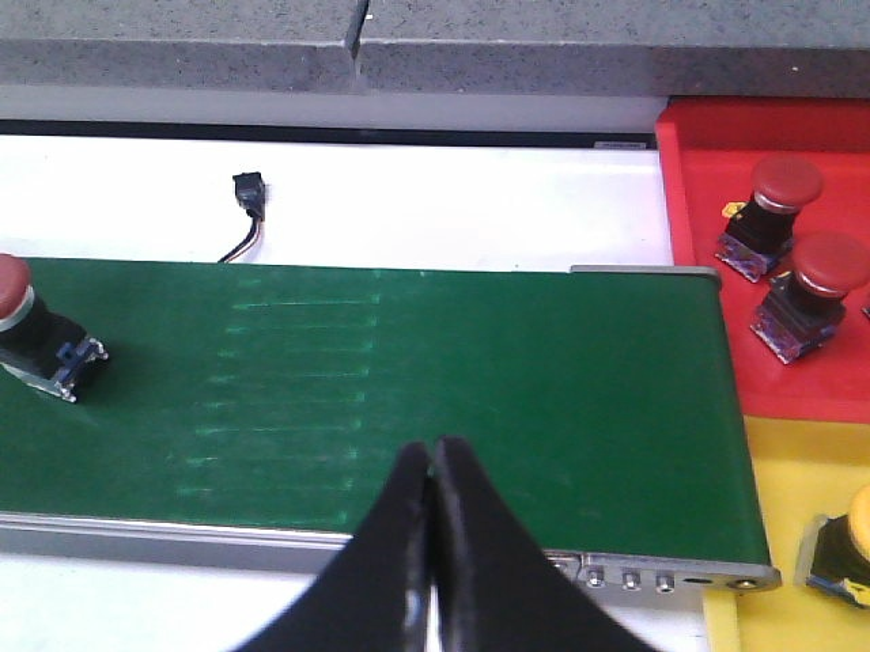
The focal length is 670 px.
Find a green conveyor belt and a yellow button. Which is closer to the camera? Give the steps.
Green conveyor belt: at (261, 393), depth ~ 33.3 cm
Yellow button: at (859, 510), depth ~ 27.5 cm
Compare the depths: 27.5 < 33.3
Closer to the camera: yellow button
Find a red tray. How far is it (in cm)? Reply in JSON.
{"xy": [711, 139], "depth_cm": 48.9}
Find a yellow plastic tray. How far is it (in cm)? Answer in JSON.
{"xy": [810, 462], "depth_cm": 36.0}
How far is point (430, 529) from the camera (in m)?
0.09
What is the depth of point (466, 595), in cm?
7.0
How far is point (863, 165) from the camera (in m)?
0.48
